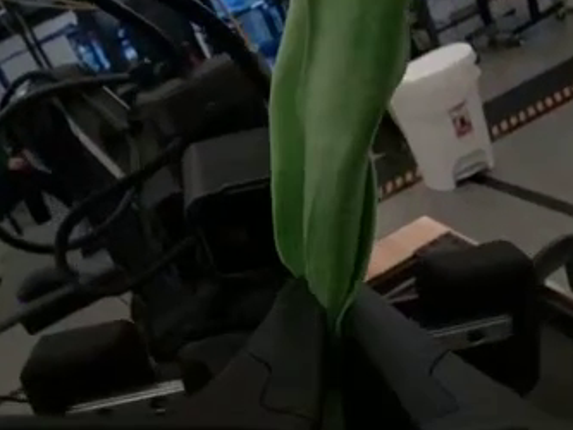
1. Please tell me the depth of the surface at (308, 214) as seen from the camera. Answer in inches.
3.8 in
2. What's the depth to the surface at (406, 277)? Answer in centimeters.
73.9 cm
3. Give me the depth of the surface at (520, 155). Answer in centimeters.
290.2 cm
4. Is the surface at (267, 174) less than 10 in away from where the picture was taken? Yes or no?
yes
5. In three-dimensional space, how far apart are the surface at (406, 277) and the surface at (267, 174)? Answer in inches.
22.5 in
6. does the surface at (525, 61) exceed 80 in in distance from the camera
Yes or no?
yes
